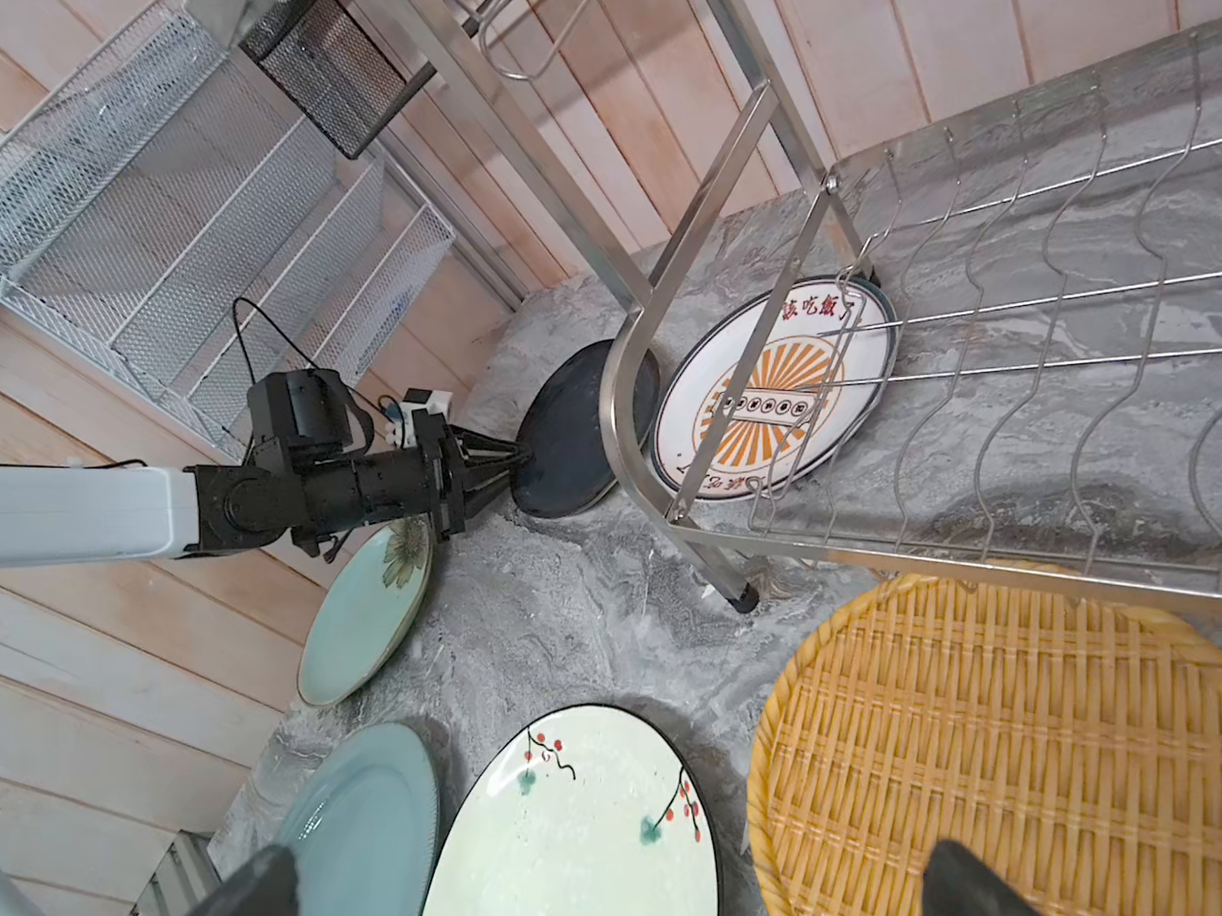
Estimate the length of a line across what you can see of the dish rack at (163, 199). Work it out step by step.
Physical span ≈ 29.1 cm
Edges: (87, 359), (311, 122)
Span in the image = √((311 - 87)² + (359 - 122)²) = 326 px
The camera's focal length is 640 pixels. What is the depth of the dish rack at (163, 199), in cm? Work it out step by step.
Depth = focal length × physical span / span in the image = 640 × 29.1 / 326 = 57.1 cm
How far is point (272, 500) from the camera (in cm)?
48.1
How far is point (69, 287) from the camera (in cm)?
55.5
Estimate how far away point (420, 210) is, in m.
0.722
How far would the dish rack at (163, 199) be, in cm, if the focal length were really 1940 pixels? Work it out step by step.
Depth = focal length × physical span / span in the image = 1940 × 29.1 / 326 = 173.2 cm
